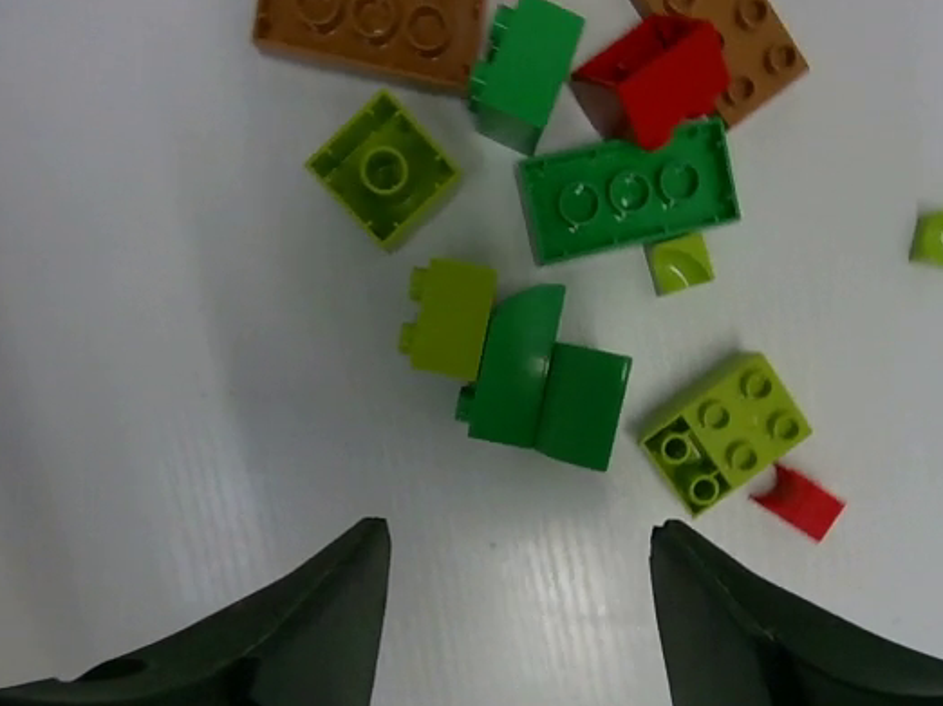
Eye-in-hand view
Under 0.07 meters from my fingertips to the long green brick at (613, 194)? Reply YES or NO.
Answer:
NO
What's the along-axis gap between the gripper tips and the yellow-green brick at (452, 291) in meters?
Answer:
In the gripper's forward direction, the gap from the tips to the yellow-green brick at (452, 291) measures 0.078 meters.
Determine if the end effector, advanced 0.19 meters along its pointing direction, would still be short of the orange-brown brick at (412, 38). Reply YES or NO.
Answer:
NO
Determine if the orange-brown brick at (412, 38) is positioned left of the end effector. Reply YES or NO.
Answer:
YES
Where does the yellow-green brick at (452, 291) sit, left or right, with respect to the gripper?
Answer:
To reach the yellow-green brick at (452, 291), the hand has to go left.
